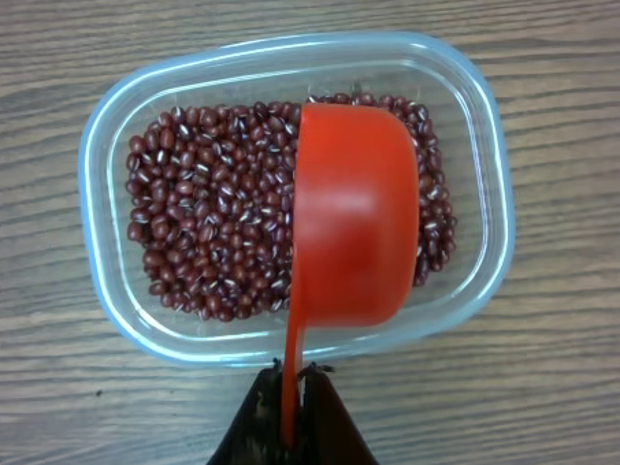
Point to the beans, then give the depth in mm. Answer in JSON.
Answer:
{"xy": [212, 214], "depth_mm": 191}

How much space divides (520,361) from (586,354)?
0.037 meters

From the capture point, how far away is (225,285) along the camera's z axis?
7.54 inches

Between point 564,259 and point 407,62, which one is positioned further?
point 564,259

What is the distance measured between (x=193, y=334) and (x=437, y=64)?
143mm

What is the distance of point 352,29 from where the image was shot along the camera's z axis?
23.7 cm

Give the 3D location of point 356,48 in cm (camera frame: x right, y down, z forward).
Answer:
(1.7, -6.8, 16.4)

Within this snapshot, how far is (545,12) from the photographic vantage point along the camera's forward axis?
0.241m

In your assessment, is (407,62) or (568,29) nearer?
(407,62)

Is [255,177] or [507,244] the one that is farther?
[255,177]

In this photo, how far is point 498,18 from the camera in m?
0.240

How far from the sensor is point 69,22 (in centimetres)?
23.2

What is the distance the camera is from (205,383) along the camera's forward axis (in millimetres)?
233

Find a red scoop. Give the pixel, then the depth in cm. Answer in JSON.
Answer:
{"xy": [349, 214], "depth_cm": 9.6}

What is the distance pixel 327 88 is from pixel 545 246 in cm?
14.6

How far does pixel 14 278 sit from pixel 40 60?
0.116 metres

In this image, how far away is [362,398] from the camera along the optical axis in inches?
9.31

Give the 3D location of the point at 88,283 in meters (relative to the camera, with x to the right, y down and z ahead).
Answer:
(-0.117, 0.027, 0.232)

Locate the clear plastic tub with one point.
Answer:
(106, 282)

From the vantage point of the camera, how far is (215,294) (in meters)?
0.191
